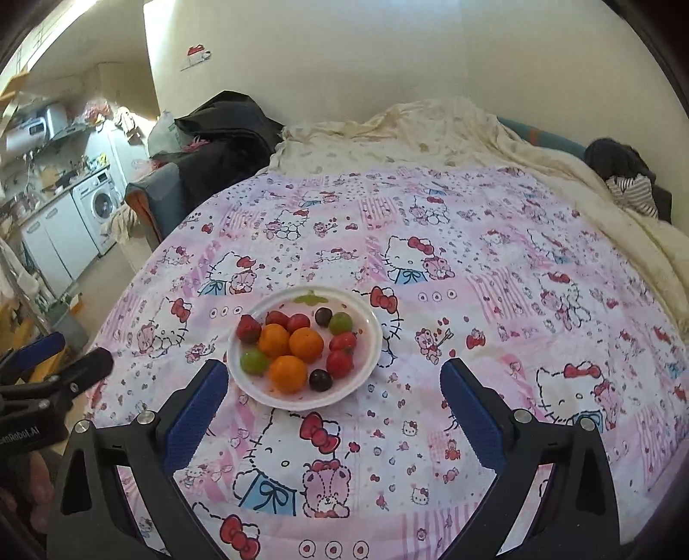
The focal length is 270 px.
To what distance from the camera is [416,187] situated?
65.4 centimetres

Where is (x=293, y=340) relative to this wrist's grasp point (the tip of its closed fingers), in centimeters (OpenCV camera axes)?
(-5.0, 2.9, 18.7)

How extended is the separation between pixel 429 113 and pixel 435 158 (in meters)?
0.47

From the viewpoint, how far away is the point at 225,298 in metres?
0.41

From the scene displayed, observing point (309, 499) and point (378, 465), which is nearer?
point (309, 499)

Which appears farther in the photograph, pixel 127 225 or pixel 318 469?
pixel 127 225

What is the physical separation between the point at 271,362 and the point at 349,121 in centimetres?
142.3

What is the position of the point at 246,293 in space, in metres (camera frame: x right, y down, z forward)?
(-0.138, 0.011, 0.407)

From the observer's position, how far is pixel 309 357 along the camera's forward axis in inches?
12.31

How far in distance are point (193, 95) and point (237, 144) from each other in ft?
2.23

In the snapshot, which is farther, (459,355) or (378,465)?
(459,355)

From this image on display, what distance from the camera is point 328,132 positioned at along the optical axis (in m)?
1.32

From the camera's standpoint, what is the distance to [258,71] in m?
1.12

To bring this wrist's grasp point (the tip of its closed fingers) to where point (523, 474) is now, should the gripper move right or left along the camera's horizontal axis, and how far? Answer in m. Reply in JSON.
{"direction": "right", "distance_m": 0.046}

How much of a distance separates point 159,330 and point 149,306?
0.07 m

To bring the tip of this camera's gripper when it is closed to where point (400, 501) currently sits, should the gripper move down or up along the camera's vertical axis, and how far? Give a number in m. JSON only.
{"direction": "down", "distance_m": 0.148}

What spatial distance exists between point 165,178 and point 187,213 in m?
0.12

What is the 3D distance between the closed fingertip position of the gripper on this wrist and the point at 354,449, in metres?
0.16

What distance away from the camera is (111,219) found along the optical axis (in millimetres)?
699

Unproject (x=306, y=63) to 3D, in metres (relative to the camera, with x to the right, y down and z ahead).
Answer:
(-0.158, -1.283, 1.119)

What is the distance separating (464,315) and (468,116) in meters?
1.33

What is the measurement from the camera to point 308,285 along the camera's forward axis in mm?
399

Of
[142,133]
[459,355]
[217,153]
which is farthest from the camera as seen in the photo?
[142,133]

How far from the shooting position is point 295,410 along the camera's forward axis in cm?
25.1

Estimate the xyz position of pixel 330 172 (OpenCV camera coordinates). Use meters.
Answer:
(-0.014, -0.411, 0.901)

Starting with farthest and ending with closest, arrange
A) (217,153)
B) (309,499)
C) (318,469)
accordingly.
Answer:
(217,153) → (318,469) → (309,499)

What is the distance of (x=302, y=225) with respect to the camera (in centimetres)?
57.3
